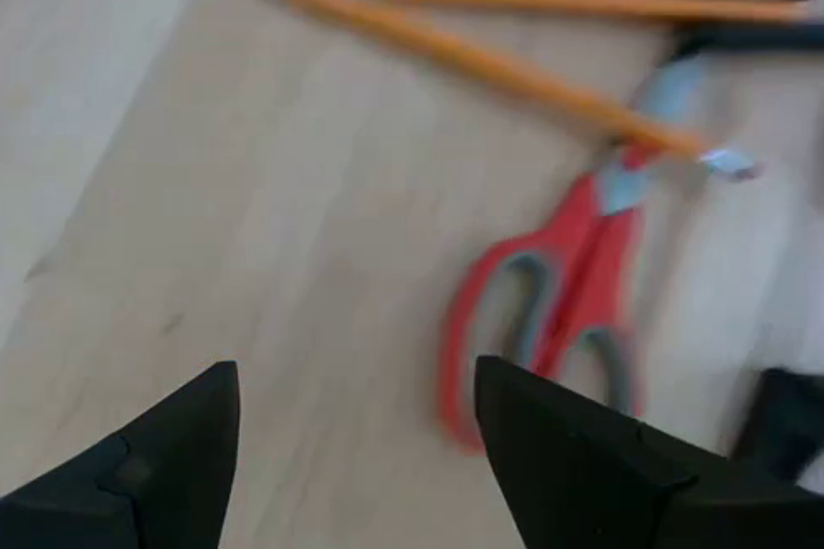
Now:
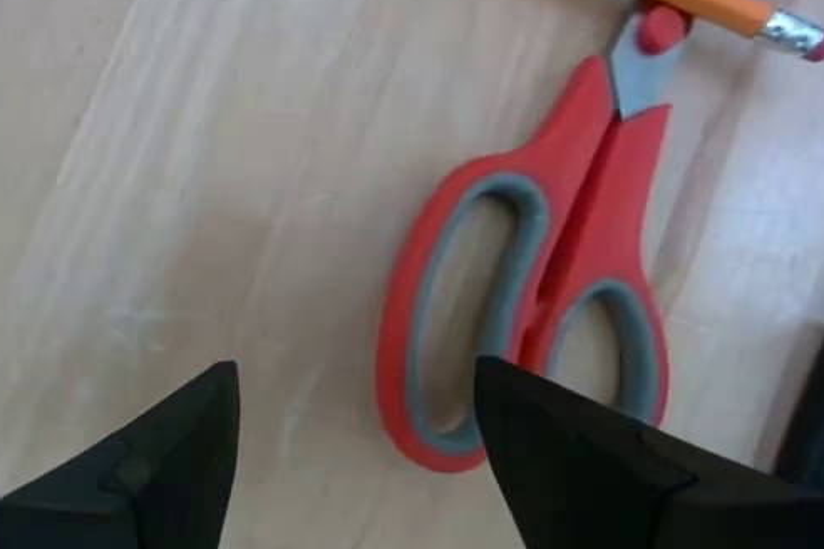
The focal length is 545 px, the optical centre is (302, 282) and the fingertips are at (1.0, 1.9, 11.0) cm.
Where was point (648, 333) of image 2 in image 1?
[629, 367]
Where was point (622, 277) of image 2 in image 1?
[609, 325]
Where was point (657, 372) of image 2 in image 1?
[635, 397]
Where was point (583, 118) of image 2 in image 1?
[581, 215]
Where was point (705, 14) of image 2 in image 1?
[666, 147]
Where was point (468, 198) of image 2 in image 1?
[502, 267]
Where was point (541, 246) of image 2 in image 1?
[553, 301]
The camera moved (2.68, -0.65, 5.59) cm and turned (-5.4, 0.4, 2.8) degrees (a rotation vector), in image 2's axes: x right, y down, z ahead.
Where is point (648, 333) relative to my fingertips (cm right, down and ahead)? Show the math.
Match in image 1: (629, 367)
Lens distortion: small
With the camera's turn undone = (629, 367) rotated by (5.4, -0.4, -2.8) degrees = (623, 299)
Disparity in y = 299 - 333 = -34 px
Pixels from centre = 299 - 282 = 17 px
Depth = (focal length * move down - pixels from centre * move ahead) / disparity = (545 * (-0.65) - 17 * 5.59) / (-34) = (-354.25 - 95.03) / (-34) = -449.28 / (-34) = 13.2 cm
Right of the camera = (x - centre x) * depth / focal length = (648 - 302) * 13.2 / 545 = 8.4 cm
Down from the camera = (y - centre y) * depth / focal length = (333 - 282) * 13.2 / 545 = 1.2 cm
From the fingertips = (right, down, depth) - fingertips = (8.4, 1.2, 13.2) - (1.0, 1.9, 11.0) = (7.4, -0.7, 2.2) cm
Between the fingers? no
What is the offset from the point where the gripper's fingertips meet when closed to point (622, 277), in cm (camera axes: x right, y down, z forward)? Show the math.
Match in image 1: (609, 325)
Lens distortion: small
With the camera's turn undone = (609, 325) rotated by (5.4, -0.4, -2.8) degrees = (604, 259)
Disparity in x = 604 - 622 = -18 px
Pixels from centre = 604 - 302 = 302 px
Depth = (focal length * move right - pixels from centre * move ahead) / disparity = (545 * 2.68 - 302 * 5.59) / (-18) = (1460.6 - 1688.18) / (-18) = -227.58 / (-18) = 12.6 cm
Right of the camera = (x - centre x) * depth / focal length = (622 - 302) * 12.6 / 545 = 7.4 cm
Down from the camera = (y - centre y) * depth / focal length = (277 - 282) * 12.6 / 545 = -0.1 cm
From the fingertips = (right, down, depth) - fingertips = (7.4, -0.1, 12.6) - (1.0, 1.9, 11.0) = (6.4, -2.0, 1.6) cm
Between the fingers? no
